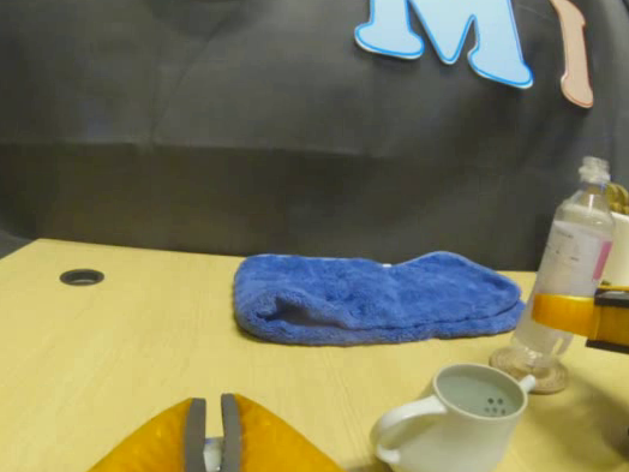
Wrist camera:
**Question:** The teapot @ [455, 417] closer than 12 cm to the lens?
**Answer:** No.

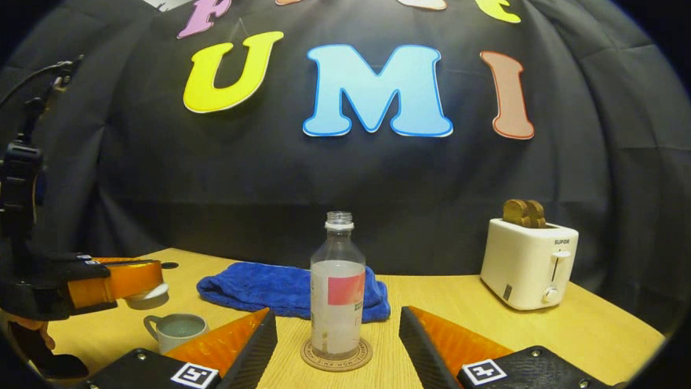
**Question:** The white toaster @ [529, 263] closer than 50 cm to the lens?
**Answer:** Yes.

